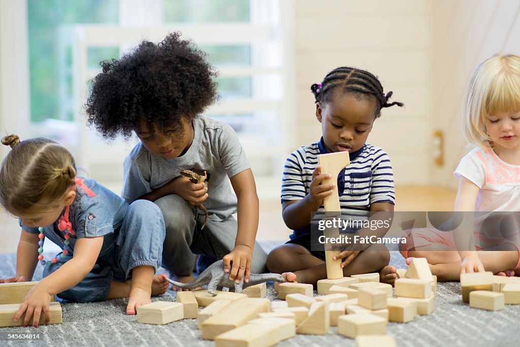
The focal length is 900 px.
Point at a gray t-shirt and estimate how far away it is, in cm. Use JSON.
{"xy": [196, 158], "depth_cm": 212.6}
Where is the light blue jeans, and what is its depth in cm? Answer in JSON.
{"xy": [121, 255], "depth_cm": 203.9}
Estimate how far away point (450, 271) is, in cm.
211.9
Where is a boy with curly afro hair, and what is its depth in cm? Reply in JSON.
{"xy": [176, 147], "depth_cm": 204.8}
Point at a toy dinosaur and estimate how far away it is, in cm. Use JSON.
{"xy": [223, 280], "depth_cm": 199.2}
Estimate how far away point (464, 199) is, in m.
2.138
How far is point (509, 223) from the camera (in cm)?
215.0
